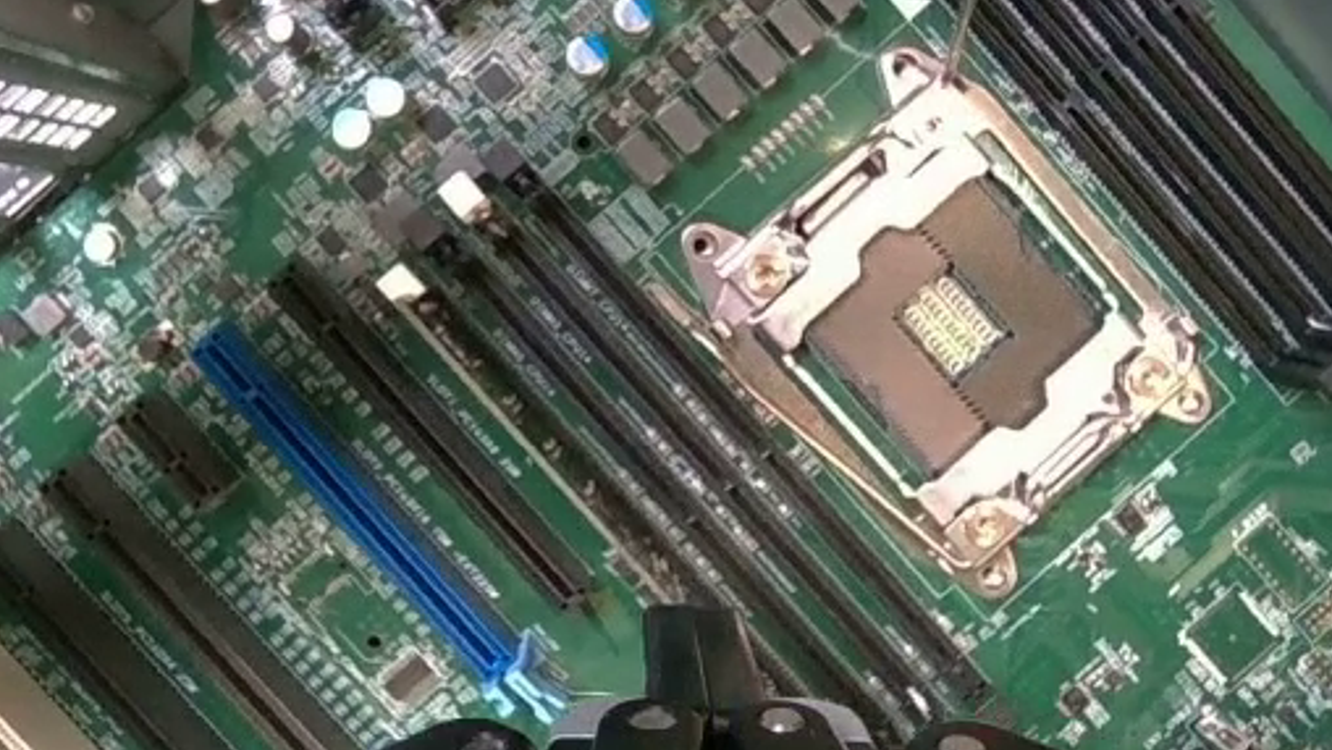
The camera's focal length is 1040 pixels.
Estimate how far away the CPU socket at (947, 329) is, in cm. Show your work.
Real span ≈ 8.4 cm
Edge pixels: (818, 182), (1079, 479)
Apparent span = sqrt((1079 - 818)^2 + (479 - 182)^2) = 395 px
Distance = focal length * real span / apparent span = 1040 * 8.4 / 395 = 22.1 cm
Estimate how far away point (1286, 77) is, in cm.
22.1
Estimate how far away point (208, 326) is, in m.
0.216
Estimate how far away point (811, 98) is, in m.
0.218
